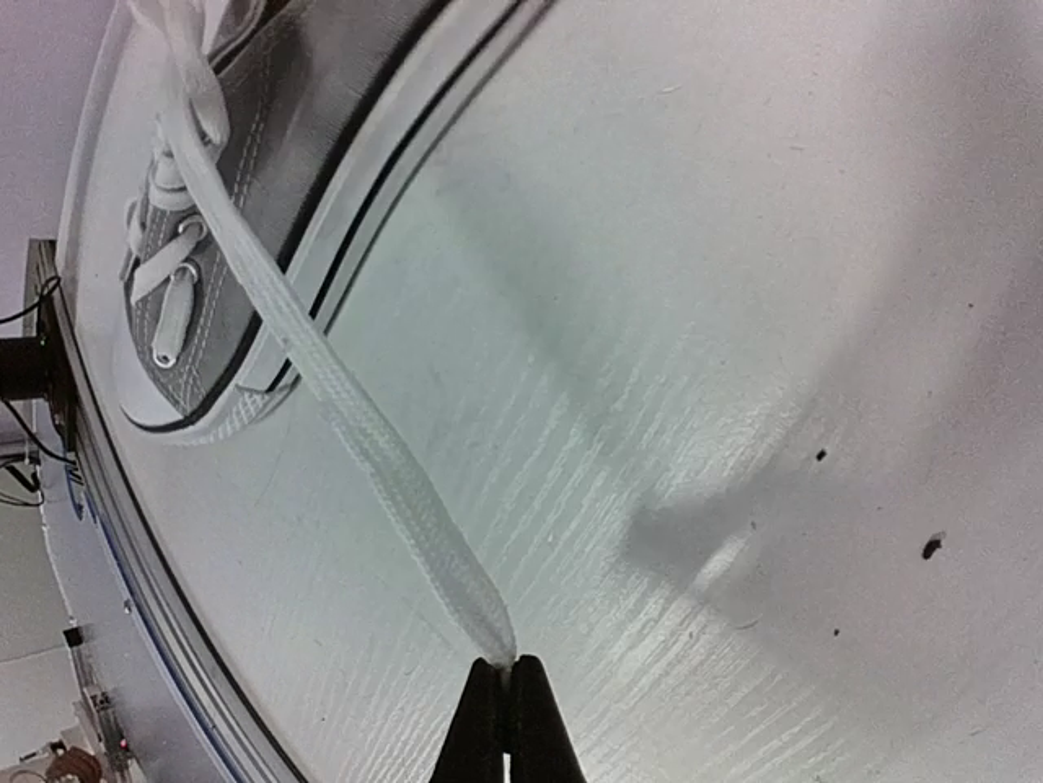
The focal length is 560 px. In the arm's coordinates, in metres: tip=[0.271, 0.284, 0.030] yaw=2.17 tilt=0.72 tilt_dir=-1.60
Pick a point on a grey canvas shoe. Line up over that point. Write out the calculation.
Grey canvas shoe: at (343, 90)
Where the gripper would land: (605, 607)
Error right in the picture: about -0.065 m
Error up in the picture: about 0.129 m
Picture right, in the arm's axes = (cos(yaw), sin(yaw)) = (cos(2.17), sin(2.17)) = (-0.564, 0.826)
Picture up, in the arm's axes = (-sin(yaw), cos(yaw)) = (-0.826, -0.564)
Move = error right * picture right + error up * picture up = -0.065 * (-0.564, 0.826) + 0.129 * (-0.826, -0.564) = (-0.070, -0.126) m
Goal = tip + move = (0.271, 0.284) + (-0.070, -0.126) = (0.201, 0.158) m
Distance to move = sqrt((-0.070)^2 + (-0.126)^2) = 0.144 m
Lined up before moving (within 0.02 m)? 0.144 >= 0.02, so no
